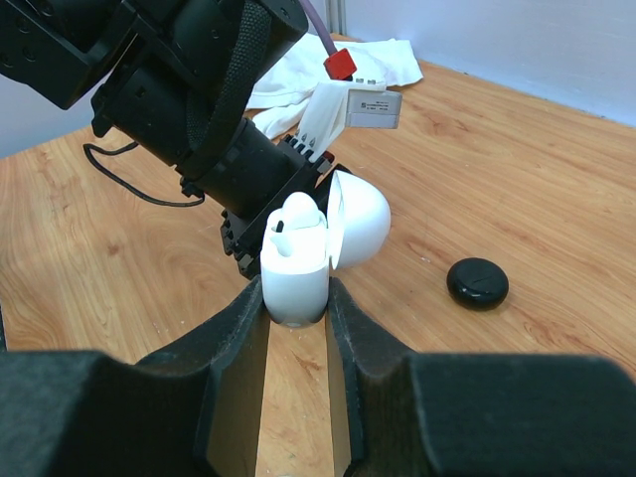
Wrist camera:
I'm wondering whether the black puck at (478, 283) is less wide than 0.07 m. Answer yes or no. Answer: Yes
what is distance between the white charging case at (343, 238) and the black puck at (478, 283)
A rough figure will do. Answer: ~0.25 m
